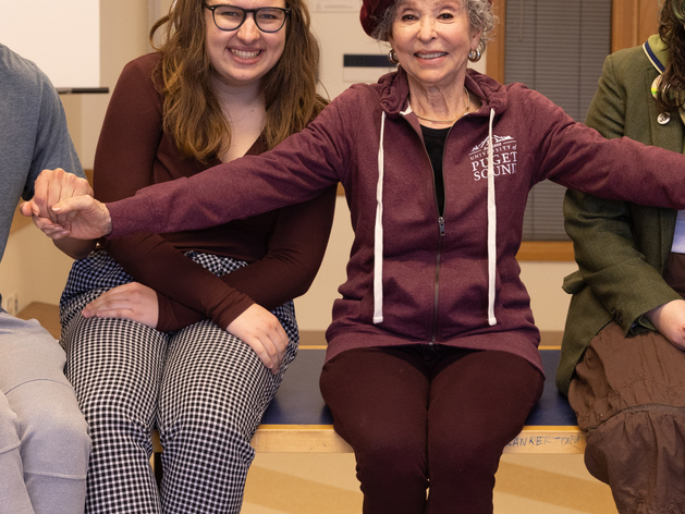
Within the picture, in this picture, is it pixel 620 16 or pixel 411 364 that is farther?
pixel 620 16

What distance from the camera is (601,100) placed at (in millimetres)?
2259

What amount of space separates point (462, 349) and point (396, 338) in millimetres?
106

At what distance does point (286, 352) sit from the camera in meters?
2.20

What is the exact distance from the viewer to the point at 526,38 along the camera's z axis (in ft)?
17.8

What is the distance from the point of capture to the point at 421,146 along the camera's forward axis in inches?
82.5

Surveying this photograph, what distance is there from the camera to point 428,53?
2.07 m

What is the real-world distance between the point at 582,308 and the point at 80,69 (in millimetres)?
1972

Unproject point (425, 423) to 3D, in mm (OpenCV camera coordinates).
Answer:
(125, 245, 1936)

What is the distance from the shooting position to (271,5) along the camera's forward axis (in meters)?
2.20

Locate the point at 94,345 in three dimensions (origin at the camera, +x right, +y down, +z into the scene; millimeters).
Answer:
(-385, 136, 2110)

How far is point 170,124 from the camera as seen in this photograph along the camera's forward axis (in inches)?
88.0

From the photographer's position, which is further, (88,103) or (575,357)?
(88,103)

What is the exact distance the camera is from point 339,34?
5323 millimetres

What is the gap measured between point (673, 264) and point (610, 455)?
426mm

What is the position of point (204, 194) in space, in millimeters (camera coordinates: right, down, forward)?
(-216, -101, 2083)

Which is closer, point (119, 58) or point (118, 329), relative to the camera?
point (118, 329)

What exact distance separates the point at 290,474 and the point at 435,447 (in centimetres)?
204

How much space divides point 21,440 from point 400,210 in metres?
0.65

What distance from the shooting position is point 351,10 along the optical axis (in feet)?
17.4

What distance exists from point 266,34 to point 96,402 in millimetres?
677
